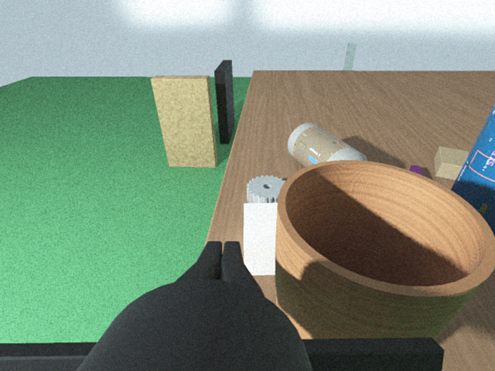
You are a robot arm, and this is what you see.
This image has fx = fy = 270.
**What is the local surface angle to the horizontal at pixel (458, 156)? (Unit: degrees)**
0°.

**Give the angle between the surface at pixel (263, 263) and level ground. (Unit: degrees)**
90°.

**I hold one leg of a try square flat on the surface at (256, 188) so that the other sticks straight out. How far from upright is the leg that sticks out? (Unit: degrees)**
0°.

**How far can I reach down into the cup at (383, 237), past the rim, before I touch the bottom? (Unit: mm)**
113 mm.

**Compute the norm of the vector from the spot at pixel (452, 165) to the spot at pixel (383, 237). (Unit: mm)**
242 mm.

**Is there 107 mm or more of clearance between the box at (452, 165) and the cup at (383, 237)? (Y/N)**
Y.

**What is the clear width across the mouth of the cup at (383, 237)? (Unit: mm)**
79 mm.

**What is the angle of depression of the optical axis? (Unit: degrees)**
35°.

